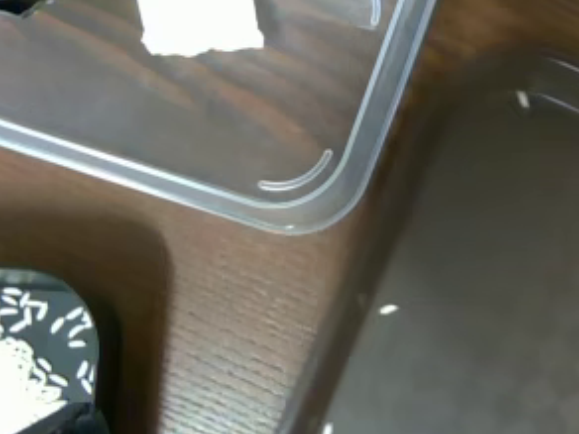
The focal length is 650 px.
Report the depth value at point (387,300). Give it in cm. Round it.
25
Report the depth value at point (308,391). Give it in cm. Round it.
25
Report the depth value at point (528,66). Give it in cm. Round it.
25
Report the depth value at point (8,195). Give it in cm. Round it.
27
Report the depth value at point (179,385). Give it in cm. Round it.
26
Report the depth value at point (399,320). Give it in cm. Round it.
25
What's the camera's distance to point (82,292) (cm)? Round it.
27
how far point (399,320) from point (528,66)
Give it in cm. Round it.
12
